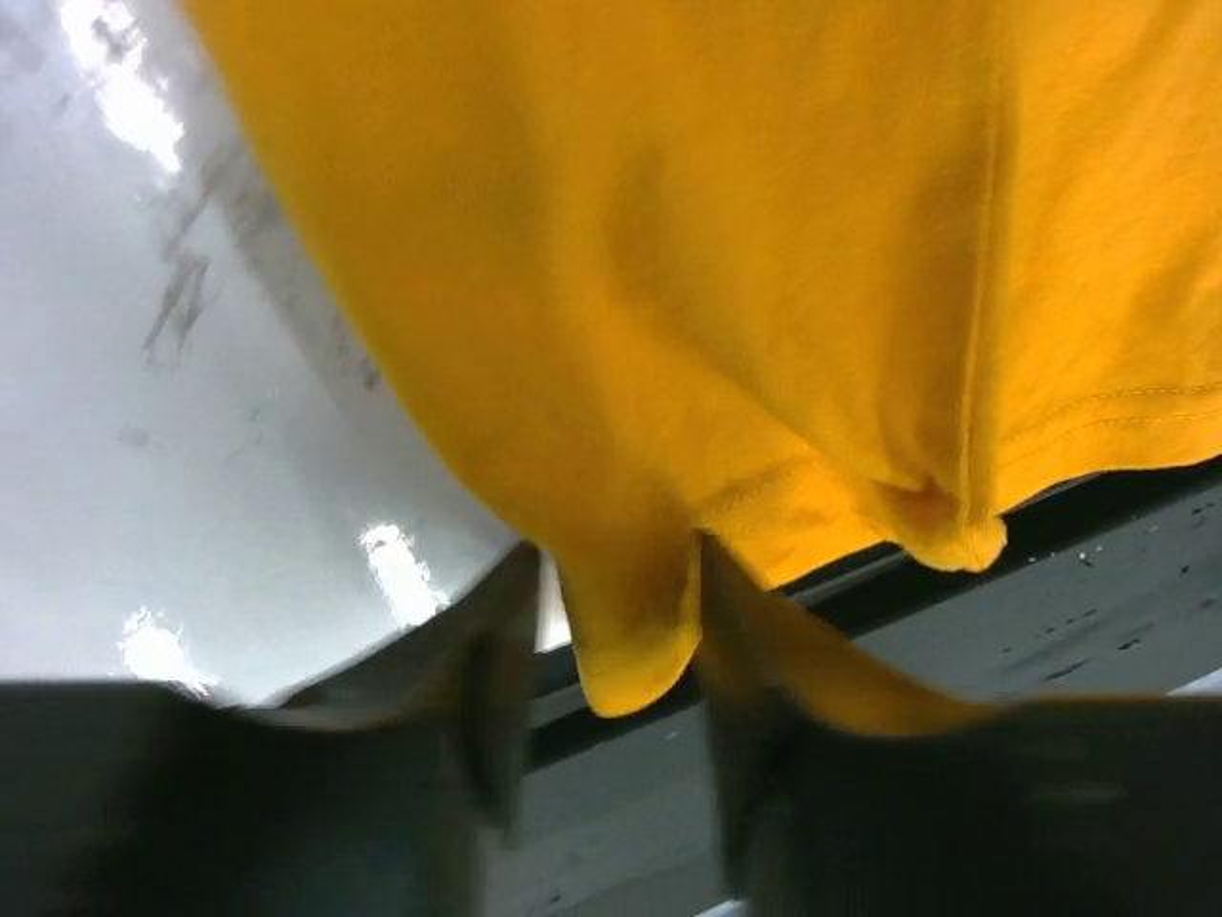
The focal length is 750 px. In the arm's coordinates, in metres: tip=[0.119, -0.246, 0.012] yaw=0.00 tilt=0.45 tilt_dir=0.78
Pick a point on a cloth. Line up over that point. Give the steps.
Cloth: pixel (812, 281)
Going straight down, the gripper lands at: (613, 554)
Offset right in the picture: about 0.033 m
Offset up in the picture: about 0.055 m
Picture right, in the arm's axes = (cos(yaw), sin(yaw)) = (cos(0.00), sin(0.00)) = (1.000, 0.000)
Picture up, in the arm's axes = (-sin(yaw), cos(yaw)) = (0.000, 1.000)
Move = offset right * picture right + offset up * picture up = 0.033 * (1.000, 0.000) + 0.055 * (0.000, 1.000) = (0.033, 0.055) m
New position = tip + move = (0.119, -0.246) + (0.033, 0.055) = (0.152, -0.191) m
Distance to move = sqrt(0.033^2 + 0.055^2) = 0.064 m
Lined up already (within 0.02 m)? 0.064 >= 0.02, so no
